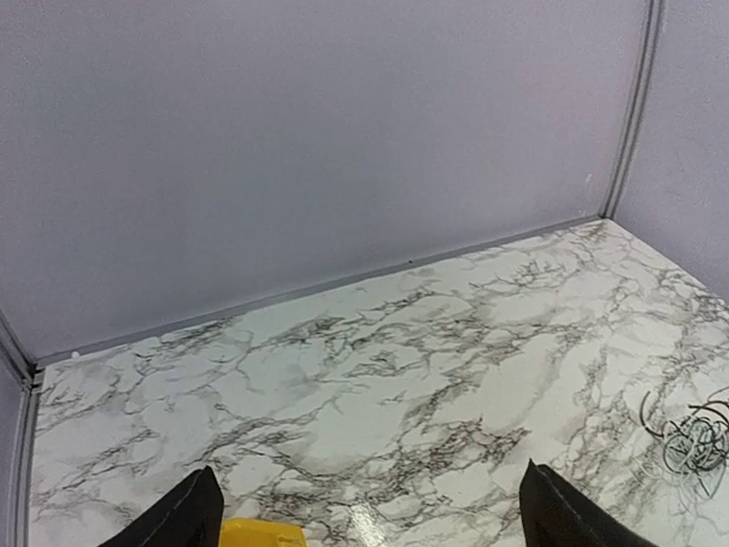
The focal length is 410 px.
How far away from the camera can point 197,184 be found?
1.485 feet

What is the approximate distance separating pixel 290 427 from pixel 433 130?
0.43m

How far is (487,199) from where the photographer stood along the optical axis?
0.67 m

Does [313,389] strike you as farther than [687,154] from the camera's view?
No

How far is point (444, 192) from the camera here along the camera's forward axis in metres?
0.62

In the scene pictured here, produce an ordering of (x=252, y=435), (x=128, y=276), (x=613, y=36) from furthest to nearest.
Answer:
(x=613, y=36), (x=128, y=276), (x=252, y=435)

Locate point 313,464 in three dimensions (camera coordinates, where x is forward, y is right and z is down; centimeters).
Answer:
(36.7, -5.0, 18.7)

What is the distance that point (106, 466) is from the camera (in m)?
0.34

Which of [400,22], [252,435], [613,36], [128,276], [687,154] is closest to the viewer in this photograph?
[252,435]

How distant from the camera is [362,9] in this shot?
1.357ft

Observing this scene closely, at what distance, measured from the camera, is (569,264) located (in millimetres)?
654

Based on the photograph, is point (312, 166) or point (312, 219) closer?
point (312, 166)

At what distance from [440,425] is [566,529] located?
358 mm

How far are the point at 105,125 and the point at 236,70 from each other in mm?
159

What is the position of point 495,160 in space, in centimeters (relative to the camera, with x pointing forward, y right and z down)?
(62.8, 21.5, -18.6)

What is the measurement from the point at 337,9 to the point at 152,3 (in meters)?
0.21

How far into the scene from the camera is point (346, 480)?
35.4 centimetres

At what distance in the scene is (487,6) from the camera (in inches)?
18.39

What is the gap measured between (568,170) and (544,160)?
8.6 centimetres

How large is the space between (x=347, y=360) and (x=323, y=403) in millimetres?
68

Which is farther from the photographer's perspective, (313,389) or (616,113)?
(616,113)

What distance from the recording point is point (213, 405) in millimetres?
421

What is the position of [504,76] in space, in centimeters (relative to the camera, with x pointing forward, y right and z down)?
(54.3, 21.1, -29.9)
